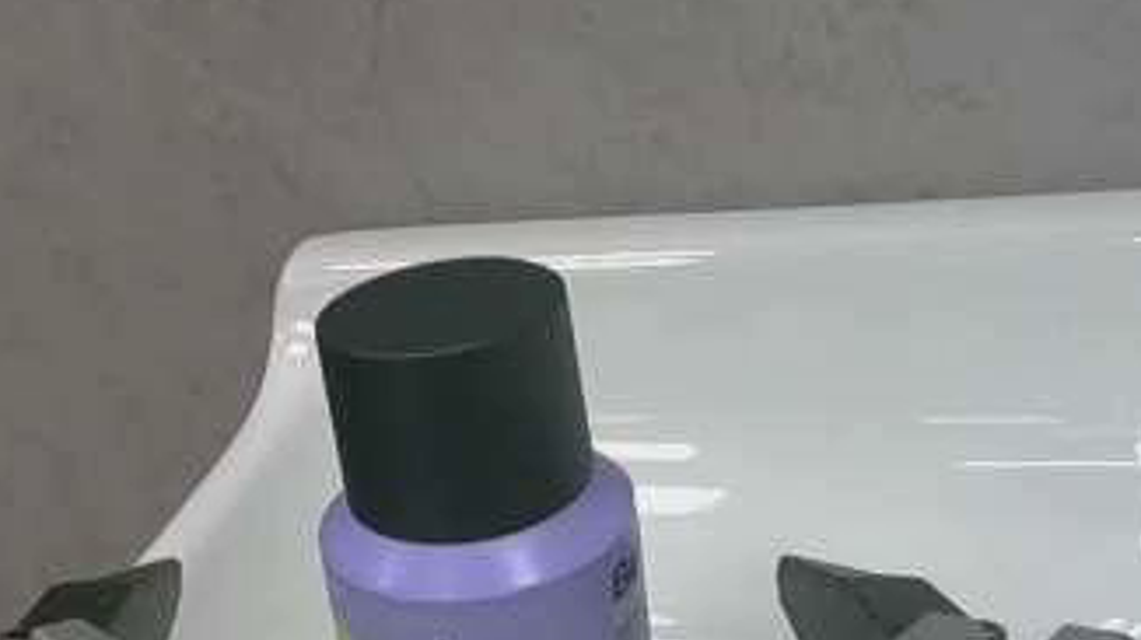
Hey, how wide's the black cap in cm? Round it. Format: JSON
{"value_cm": 3}
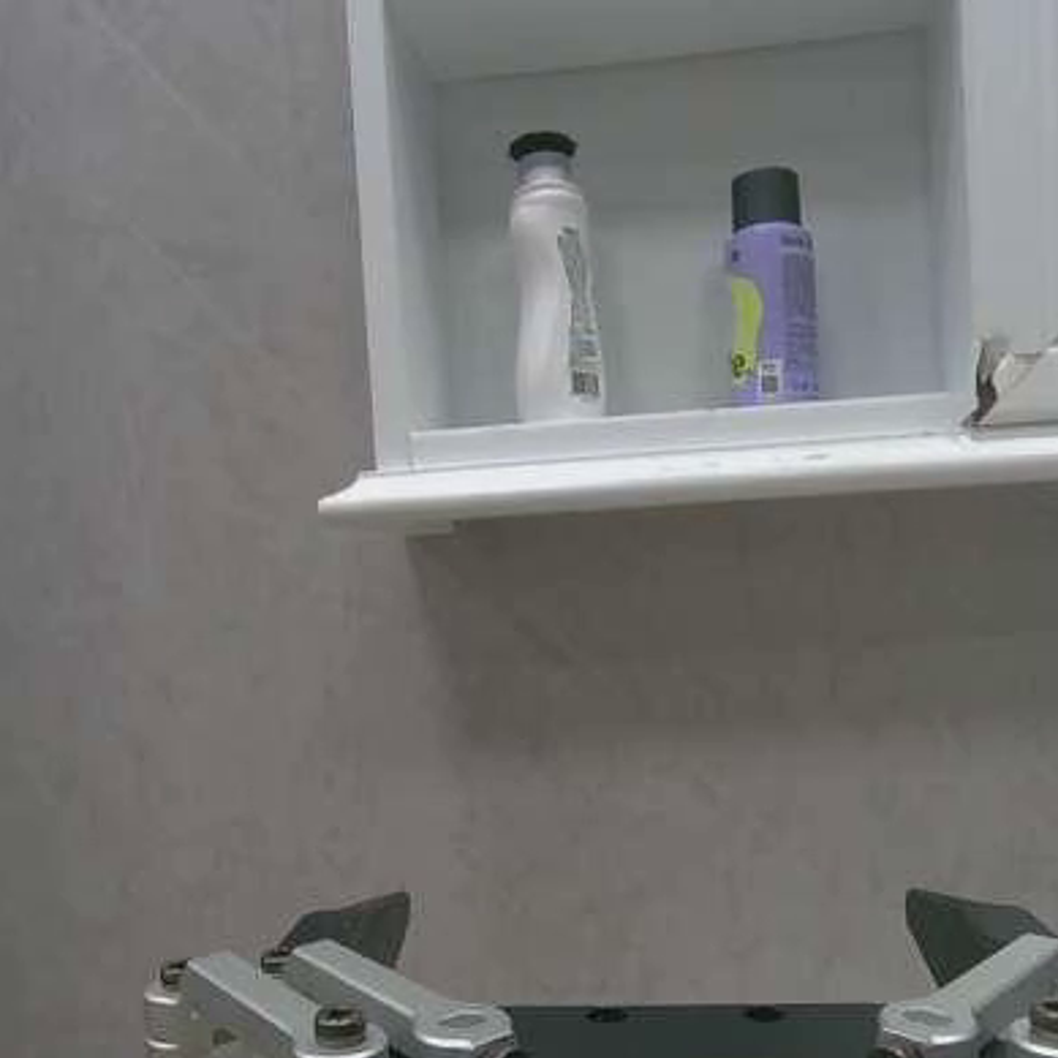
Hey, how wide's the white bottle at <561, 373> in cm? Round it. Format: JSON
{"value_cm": 3}
